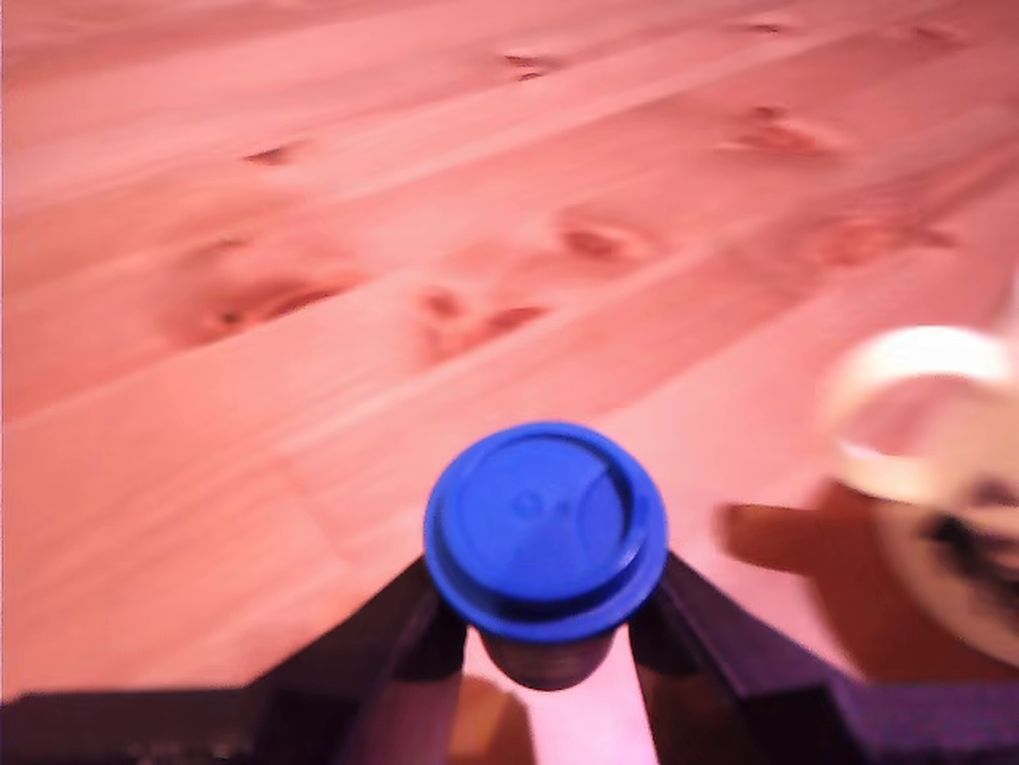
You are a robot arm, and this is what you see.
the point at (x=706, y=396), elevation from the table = 0.0 in
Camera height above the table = 6.8 in
